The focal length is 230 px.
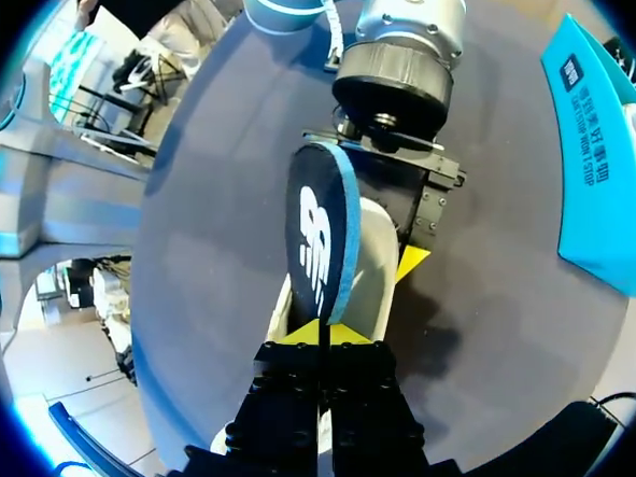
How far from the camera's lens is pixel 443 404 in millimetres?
185

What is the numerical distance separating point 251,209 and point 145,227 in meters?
0.242

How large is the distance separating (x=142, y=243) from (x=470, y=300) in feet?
1.642

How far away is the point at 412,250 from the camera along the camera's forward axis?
0.531 feet

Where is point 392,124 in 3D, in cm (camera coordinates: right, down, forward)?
(4.0, -6.3, 10.9)

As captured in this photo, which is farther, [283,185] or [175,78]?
[175,78]

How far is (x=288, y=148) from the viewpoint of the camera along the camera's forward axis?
9.84 inches

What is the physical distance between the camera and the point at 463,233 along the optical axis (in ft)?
0.640

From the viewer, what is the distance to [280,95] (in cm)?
25.9

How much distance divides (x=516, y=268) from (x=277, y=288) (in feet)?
0.885

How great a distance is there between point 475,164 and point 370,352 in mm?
224

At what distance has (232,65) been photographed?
0.292 metres

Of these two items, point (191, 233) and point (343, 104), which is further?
point (191, 233)

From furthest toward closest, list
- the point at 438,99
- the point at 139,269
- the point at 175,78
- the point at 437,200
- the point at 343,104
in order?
the point at 175,78 → the point at 139,269 → the point at 437,200 → the point at 343,104 → the point at 438,99

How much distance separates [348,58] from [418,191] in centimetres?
15.4

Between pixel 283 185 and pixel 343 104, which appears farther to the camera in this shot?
pixel 283 185

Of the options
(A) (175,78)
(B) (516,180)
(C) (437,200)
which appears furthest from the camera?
(A) (175,78)

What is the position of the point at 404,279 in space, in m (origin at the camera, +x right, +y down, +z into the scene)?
(0.085, 0.041, 0.210)

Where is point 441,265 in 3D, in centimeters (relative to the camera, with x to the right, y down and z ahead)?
(12.2, 2.7, 20.0)

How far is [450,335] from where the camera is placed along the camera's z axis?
192 millimetres

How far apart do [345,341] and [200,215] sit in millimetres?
268

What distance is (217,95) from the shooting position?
293mm

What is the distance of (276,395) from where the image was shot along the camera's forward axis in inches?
2.48
